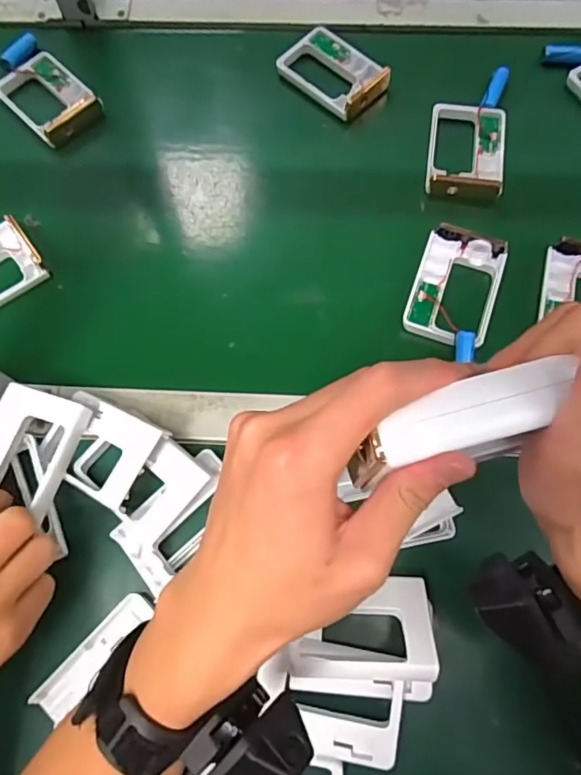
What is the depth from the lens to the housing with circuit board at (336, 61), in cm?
52.8
